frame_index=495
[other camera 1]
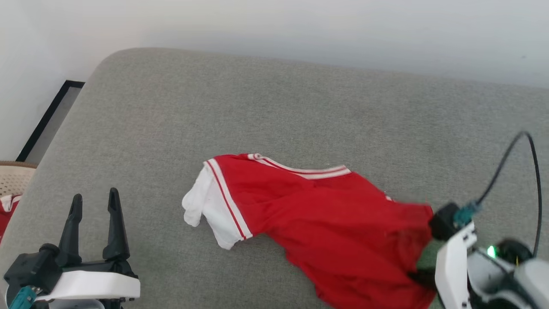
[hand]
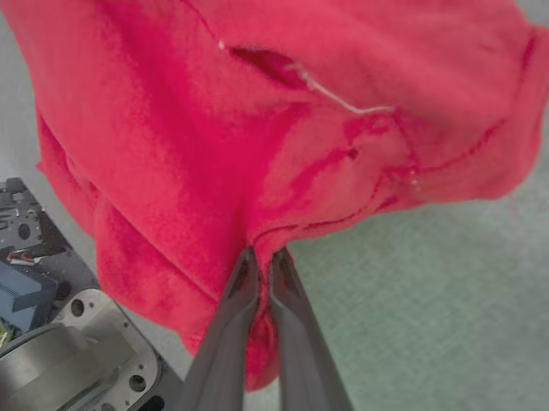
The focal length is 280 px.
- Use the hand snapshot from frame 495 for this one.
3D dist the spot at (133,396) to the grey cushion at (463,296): 448 mm
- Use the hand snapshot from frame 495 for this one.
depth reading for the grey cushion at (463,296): 116 mm
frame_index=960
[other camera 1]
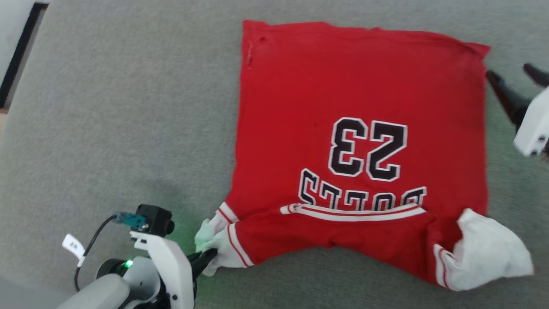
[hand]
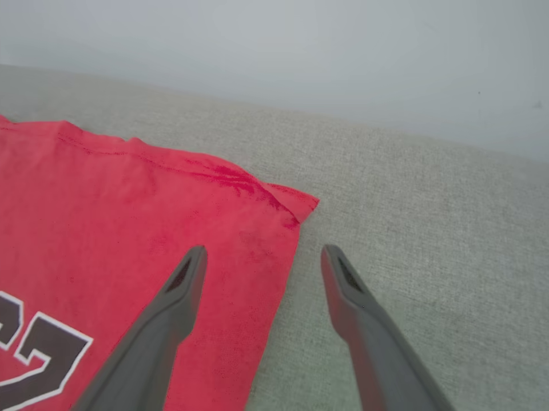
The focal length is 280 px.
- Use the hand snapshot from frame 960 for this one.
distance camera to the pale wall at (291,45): 351 mm
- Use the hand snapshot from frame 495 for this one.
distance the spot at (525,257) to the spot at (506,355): 40 mm
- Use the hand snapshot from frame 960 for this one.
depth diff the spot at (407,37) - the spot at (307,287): 116 mm
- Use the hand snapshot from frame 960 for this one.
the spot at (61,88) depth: 321 mm
